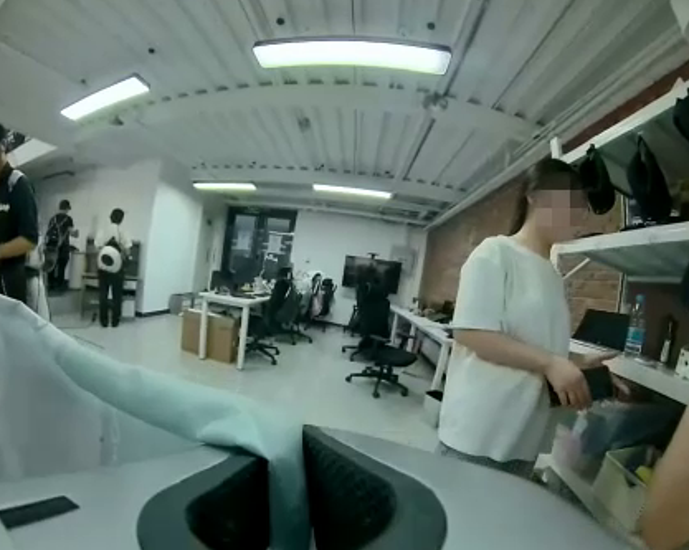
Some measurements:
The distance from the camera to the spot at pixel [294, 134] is 10 ft.
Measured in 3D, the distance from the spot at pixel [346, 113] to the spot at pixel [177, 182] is 11 ft.
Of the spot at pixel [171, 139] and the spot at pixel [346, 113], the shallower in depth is the spot at pixel [346, 113].
